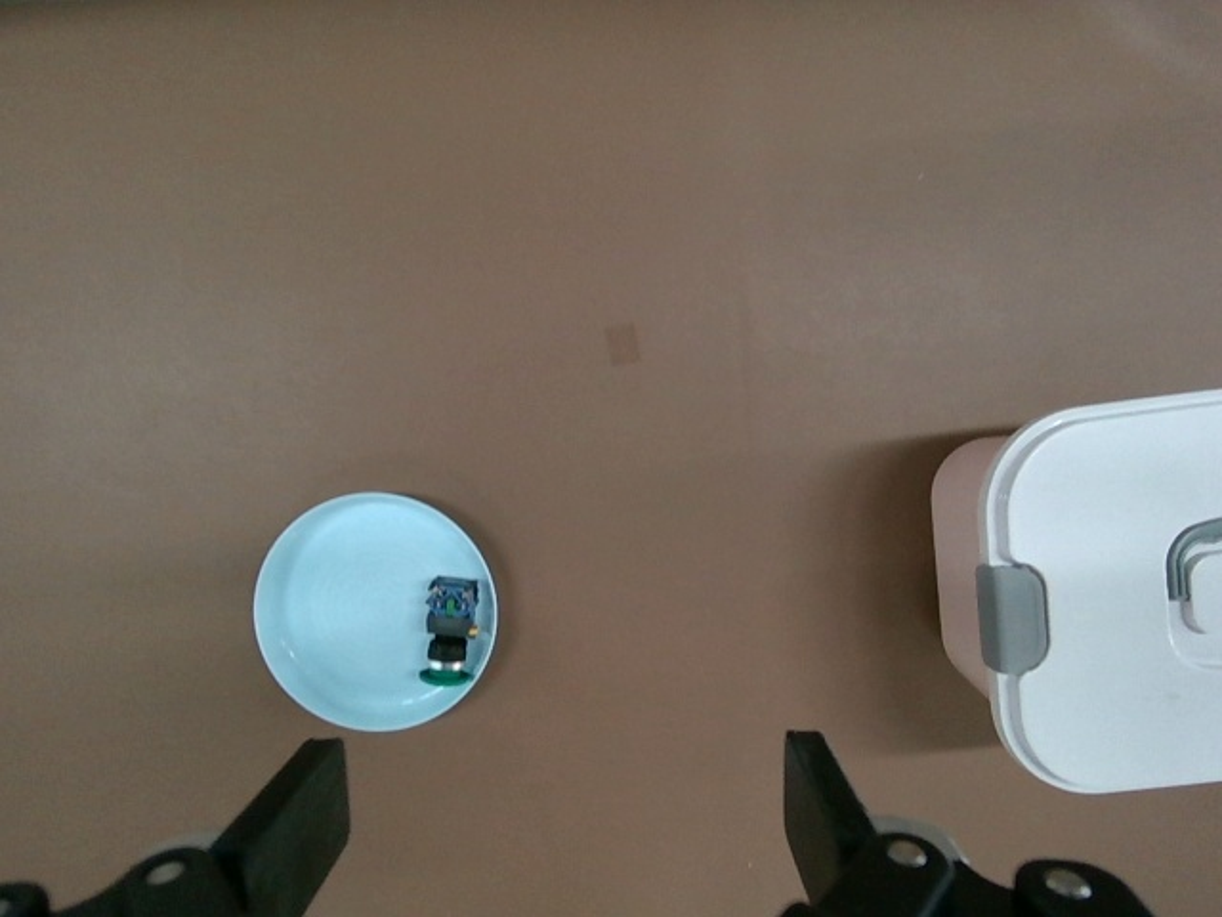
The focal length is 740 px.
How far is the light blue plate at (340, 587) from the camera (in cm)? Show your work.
Physical span ≈ 18.3 cm
Edges: (254, 612), (495, 612)
Apparent span = 495 - 254 = 241 px
Depth = focal length × physical span / apparent span = 740 × 18.3 / 241 = 56.2 cm
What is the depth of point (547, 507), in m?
0.577
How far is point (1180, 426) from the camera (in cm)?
42.7
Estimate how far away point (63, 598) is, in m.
0.573
